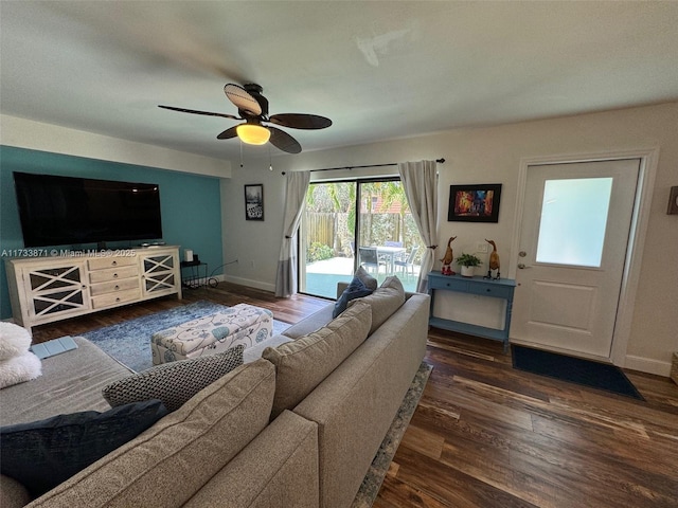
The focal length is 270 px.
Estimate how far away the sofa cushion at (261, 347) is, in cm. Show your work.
Edge pixels: (243, 362), (292, 338)
Physical span ≈ 39.4 cm
Span in the image = √((292 - 243)² + (362 - 338)²) = 55 px
Distance from the camera = focal length × physical span / span in the image = 270 × 39.4 / 55 = 193.4 cm
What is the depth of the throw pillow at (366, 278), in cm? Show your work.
Edge pixels: (356, 270), (377, 288)
Physical span ≈ 24.0 cm
Span in the image = √((377 - 356)² + (288 - 270)²) = 28 px
Distance from the camera = focal length × physical span / span in the image = 270 × 24.0 / 28 = 231.4 cm
